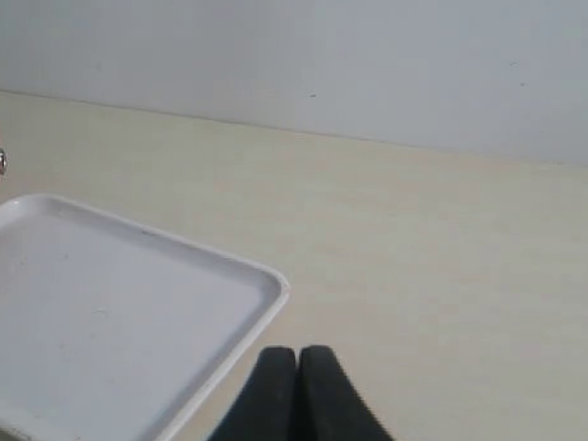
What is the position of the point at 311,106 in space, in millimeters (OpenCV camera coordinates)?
(19, -125, 689)

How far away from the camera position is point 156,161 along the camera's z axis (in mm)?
615

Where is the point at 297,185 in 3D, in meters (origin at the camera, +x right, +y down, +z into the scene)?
(0.003, -0.032, 0.583)

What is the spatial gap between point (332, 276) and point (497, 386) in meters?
0.138

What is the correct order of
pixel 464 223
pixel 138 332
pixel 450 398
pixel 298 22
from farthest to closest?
pixel 298 22 > pixel 464 223 > pixel 138 332 > pixel 450 398

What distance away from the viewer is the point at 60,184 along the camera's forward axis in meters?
0.568

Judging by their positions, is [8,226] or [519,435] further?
[8,226]

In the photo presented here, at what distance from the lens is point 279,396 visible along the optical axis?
9.4 cm

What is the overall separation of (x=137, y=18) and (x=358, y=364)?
0.476 meters

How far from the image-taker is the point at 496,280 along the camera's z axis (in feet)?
1.538

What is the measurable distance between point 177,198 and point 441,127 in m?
0.291

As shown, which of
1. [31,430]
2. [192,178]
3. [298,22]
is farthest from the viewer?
[298,22]

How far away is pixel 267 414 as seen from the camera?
0.293 feet

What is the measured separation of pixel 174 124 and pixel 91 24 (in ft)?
0.471

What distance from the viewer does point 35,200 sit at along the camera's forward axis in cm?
52.7

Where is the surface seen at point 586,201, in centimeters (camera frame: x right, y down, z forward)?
(27.1, -1.8, 58.8)

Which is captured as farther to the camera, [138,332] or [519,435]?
[138,332]

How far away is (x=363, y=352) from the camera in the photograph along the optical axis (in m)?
0.395

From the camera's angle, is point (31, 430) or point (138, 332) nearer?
point (31, 430)

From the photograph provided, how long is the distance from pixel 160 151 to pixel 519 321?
38.0 cm

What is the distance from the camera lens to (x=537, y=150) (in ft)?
2.130

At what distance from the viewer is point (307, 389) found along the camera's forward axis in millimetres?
97

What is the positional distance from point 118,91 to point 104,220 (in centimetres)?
27.6
